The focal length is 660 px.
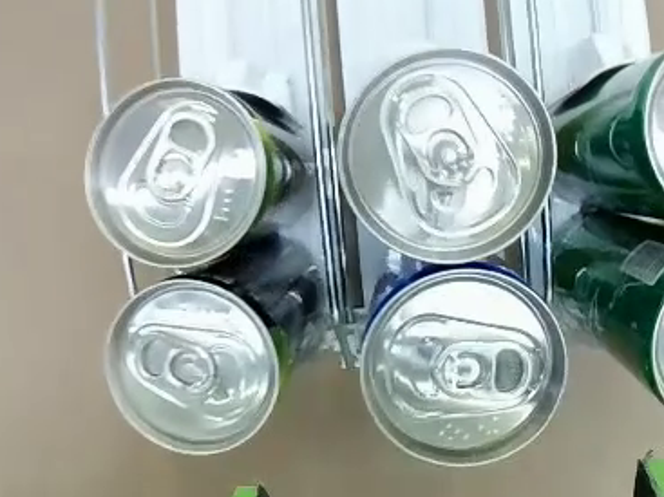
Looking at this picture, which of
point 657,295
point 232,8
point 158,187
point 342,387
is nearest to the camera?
point 657,295

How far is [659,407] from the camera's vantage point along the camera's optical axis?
0.956ft

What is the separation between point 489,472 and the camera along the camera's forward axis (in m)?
0.305

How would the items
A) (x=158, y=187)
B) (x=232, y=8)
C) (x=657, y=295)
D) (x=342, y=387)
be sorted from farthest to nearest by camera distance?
1. (x=342, y=387)
2. (x=232, y=8)
3. (x=158, y=187)
4. (x=657, y=295)

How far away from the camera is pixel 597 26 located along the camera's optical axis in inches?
10.59

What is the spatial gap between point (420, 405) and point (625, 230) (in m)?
0.102

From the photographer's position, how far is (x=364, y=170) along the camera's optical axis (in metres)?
0.153

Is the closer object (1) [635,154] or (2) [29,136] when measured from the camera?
(1) [635,154]

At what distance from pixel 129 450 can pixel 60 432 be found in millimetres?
42

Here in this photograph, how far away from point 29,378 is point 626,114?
0.311 m

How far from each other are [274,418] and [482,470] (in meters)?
0.106

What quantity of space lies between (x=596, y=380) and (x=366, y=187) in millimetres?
199

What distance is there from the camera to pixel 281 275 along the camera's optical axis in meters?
0.242

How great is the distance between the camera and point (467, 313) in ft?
0.497

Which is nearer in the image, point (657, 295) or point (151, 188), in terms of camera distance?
point (657, 295)

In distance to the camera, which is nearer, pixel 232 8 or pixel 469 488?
pixel 232 8

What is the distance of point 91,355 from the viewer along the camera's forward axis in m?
0.319

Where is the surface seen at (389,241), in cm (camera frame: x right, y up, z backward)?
(1.3, 0.2, -15.2)

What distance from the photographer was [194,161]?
0.564ft

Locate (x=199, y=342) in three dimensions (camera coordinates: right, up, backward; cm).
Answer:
(-3.7, -2.6, -17.9)

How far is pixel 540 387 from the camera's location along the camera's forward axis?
152mm

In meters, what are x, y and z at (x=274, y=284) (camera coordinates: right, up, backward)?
(-0.020, -0.012, -0.220)

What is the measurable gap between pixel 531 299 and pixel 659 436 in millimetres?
202
